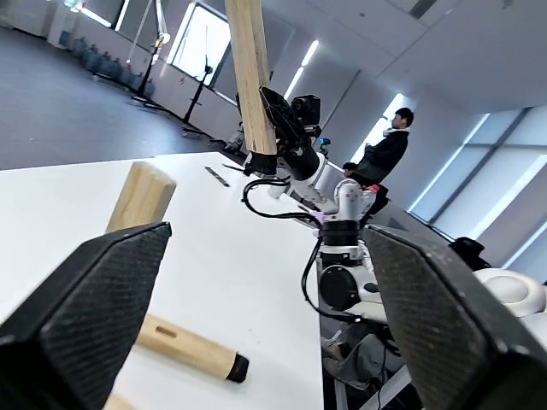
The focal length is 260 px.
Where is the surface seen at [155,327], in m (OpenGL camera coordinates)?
(-0.158, -0.145, -0.347)

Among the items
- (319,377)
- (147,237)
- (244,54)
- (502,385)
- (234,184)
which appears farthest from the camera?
(234,184)

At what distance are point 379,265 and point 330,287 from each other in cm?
32.2

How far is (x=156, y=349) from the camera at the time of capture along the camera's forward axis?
0.335m

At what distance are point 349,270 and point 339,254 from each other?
0.030 meters

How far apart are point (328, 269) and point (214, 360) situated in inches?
8.08

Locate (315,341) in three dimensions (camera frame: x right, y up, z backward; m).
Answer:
(0.088, -0.258, -0.545)

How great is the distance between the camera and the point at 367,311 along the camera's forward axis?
1.222ft

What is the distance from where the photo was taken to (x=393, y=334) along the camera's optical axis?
0.264 feet

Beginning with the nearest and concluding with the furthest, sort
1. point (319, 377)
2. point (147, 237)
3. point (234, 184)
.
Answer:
point (147, 237) → point (319, 377) → point (234, 184)

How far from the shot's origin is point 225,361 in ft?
1.165

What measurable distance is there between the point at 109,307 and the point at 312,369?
0.492m

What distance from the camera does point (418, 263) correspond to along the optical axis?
2.56 inches

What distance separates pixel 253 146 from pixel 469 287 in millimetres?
336

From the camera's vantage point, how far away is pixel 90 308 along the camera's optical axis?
5.8cm

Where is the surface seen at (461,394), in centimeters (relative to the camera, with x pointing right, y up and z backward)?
(3.6, -3.4, -5.0)

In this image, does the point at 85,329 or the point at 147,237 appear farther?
the point at 147,237

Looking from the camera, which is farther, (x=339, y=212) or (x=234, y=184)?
(x=234, y=184)

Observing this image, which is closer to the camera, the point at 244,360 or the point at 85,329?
the point at 85,329

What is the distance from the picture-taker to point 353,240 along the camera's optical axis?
409 millimetres

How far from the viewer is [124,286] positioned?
0.232 ft

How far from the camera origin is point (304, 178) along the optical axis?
402 millimetres

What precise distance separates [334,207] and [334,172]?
2.22 inches
